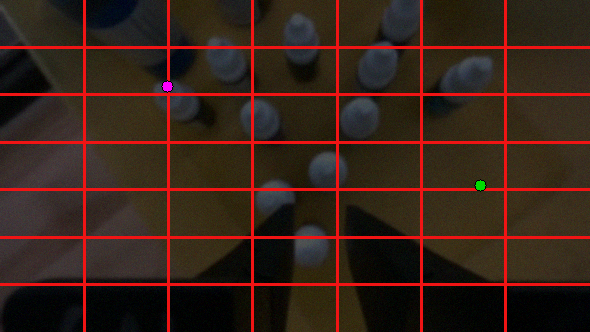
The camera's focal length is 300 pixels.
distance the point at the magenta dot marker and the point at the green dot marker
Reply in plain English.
The 3D distance between the point at the magenta dot marker and the point at the green dot marker comes to 6.6 in.
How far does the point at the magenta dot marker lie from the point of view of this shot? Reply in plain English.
Relative to the camera, the point at the magenta dot marker sits at a depth of 5.4 in.
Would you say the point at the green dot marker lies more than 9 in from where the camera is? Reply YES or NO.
NO
